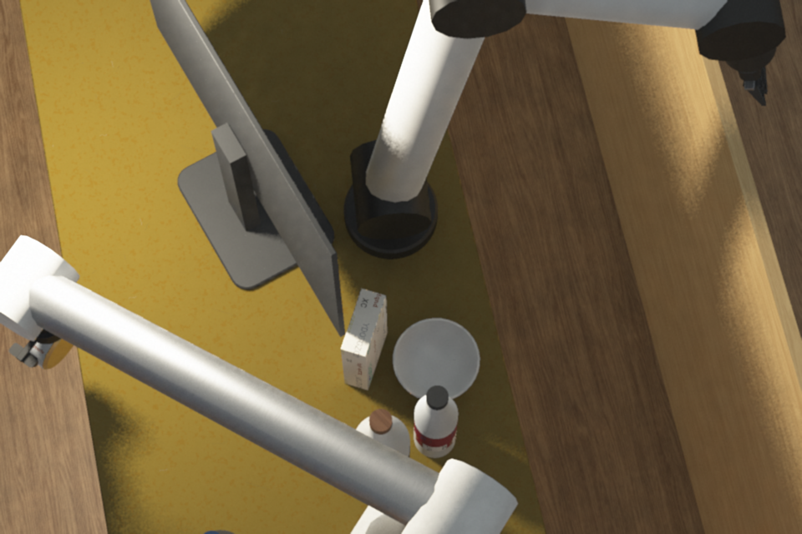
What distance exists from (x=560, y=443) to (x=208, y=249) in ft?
2.825

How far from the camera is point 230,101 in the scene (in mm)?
2400

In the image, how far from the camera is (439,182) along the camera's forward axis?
280.0cm

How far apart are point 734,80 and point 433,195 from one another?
1.013m

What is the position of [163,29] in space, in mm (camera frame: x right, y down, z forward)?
(-345, -345, 2683)

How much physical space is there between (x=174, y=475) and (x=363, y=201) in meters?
0.478

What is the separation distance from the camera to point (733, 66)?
2.350m

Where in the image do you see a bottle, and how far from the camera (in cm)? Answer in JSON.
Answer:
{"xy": [435, 423], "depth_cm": 250.9}

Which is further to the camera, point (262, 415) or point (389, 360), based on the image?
point (389, 360)

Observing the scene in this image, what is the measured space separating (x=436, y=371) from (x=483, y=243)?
0.767m

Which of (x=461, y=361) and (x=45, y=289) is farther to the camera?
(x=461, y=361)

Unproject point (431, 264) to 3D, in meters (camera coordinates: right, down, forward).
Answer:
(0.045, -0.003, 2.757)

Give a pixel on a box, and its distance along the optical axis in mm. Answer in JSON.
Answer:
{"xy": [364, 339], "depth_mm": 2535}

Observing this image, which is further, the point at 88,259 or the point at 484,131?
the point at 484,131

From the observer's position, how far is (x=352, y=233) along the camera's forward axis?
8.989 feet

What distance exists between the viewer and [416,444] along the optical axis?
2652mm

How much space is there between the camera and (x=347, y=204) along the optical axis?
2.751m

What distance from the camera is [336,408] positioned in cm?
268.6

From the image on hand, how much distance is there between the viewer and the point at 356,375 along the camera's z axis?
103.87 inches
